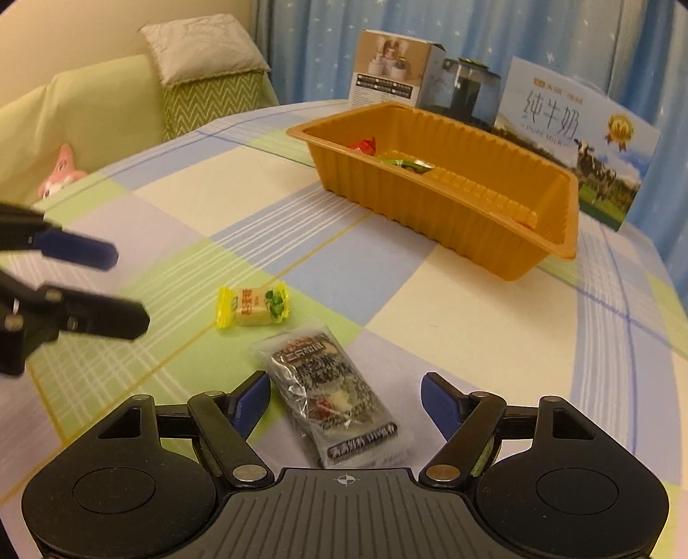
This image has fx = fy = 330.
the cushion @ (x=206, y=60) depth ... 0.925m
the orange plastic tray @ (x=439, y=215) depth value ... 0.262m
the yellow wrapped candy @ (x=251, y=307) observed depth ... 0.189m
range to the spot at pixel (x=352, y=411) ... 0.137m
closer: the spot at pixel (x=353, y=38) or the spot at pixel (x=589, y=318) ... The spot at pixel (x=589, y=318)
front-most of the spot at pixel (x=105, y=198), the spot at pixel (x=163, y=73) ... The spot at pixel (x=105, y=198)
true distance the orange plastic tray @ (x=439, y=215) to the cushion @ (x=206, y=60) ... 1.152m
